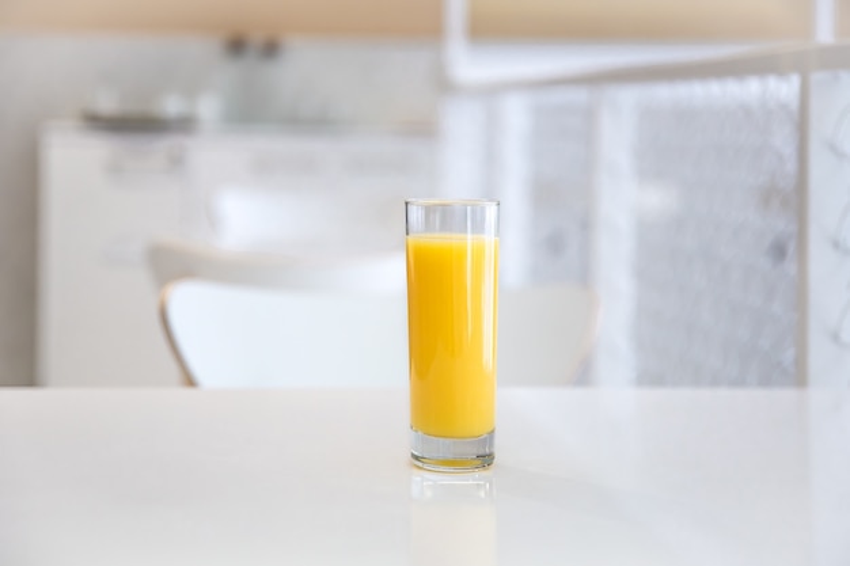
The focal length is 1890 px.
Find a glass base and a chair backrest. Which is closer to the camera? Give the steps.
Glass base: at (451, 452), depth ≈ 112.5 cm
Chair backrest: at (353, 337), depth ≈ 184.0 cm
Depths: 112.5 < 184.0
Closer: glass base
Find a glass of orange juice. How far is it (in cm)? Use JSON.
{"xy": [452, 330], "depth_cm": 113.0}
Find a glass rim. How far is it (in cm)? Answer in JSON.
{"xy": [452, 201], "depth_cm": 113.5}
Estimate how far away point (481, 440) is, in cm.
113.0
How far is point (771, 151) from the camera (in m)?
2.087
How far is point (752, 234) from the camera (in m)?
2.167
